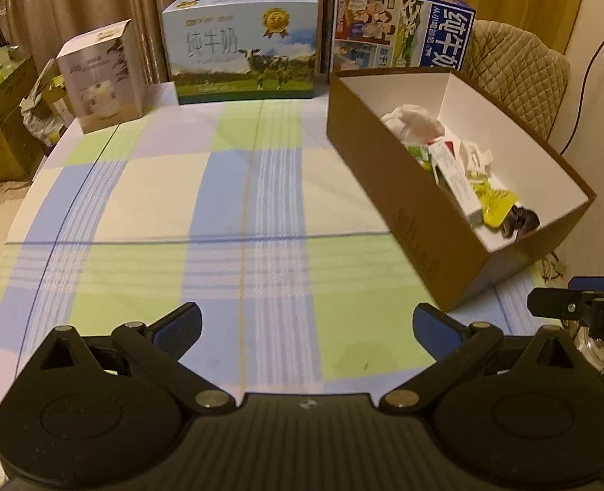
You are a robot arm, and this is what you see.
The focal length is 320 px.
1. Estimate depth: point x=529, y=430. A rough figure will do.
4 cm
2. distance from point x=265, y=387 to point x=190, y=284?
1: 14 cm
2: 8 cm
1: 14 cm
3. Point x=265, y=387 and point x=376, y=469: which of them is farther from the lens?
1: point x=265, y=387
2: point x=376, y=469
1: point x=265, y=387
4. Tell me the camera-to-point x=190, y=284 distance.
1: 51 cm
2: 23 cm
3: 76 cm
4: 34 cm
4: 34 cm
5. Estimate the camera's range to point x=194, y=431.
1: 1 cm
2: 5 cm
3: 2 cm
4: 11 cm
2: 5 cm
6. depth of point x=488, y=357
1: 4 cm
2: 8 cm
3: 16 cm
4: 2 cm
2: 8 cm
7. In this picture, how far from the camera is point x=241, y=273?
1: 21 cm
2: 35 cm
2: 35 cm
